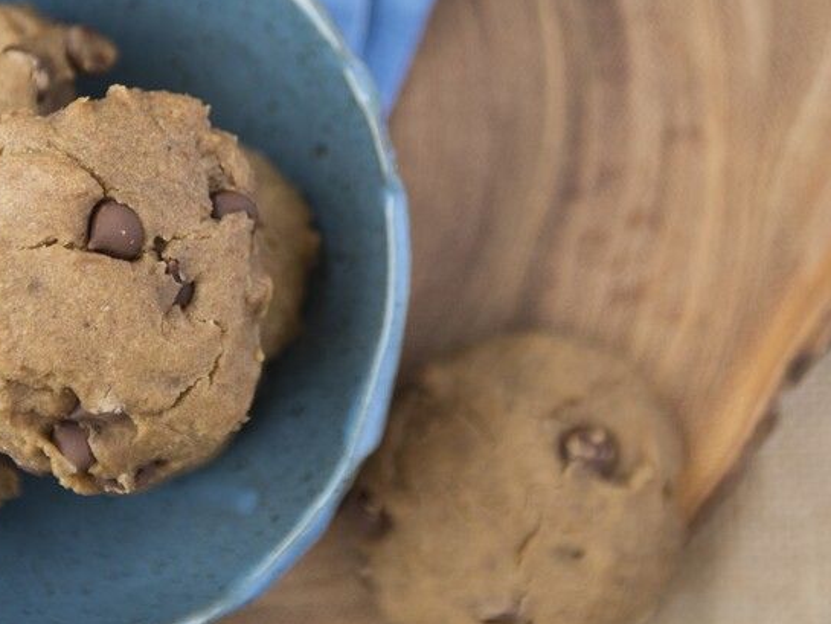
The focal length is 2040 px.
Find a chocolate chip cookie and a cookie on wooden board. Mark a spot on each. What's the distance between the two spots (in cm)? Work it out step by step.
Chocolate chip cookie: at (95, 292), depth ~ 33.3 cm
Cookie on wooden board: at (523, 508), depth ~ 41.6 cm
Gap across the image ~ 9.2 cm
Depth gap = 41.6 - 33.3 = 8.3 cm
Distance = sqrt(gap across the image**2 + depth gap**2) = sqrt(9.2**2 + 8.3**2) = 12.4 cm
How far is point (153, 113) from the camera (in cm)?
34.5
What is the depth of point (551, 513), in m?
0.416
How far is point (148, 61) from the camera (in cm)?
39.4
